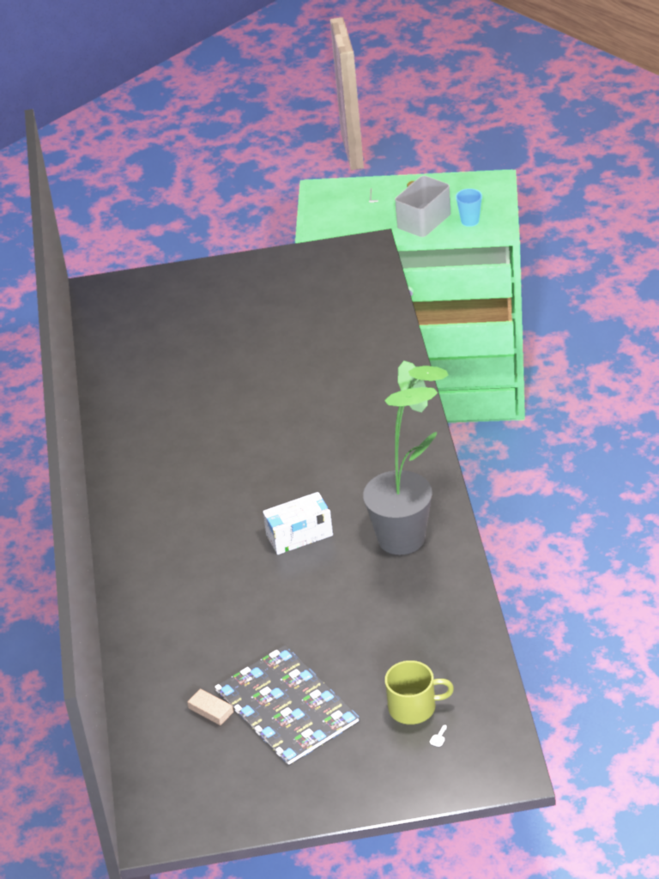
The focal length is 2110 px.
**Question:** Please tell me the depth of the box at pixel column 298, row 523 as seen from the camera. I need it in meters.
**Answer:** 4.34 metres

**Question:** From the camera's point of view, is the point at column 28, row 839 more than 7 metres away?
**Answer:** No

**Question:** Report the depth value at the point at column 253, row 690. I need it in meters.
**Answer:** 4.08 metres

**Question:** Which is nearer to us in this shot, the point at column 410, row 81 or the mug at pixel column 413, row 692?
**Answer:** The mug at pixel column 413, row 692

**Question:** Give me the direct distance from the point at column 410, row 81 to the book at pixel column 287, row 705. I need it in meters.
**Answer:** 3.38 metres

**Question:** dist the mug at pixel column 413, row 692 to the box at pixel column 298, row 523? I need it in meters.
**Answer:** 0.48 metres

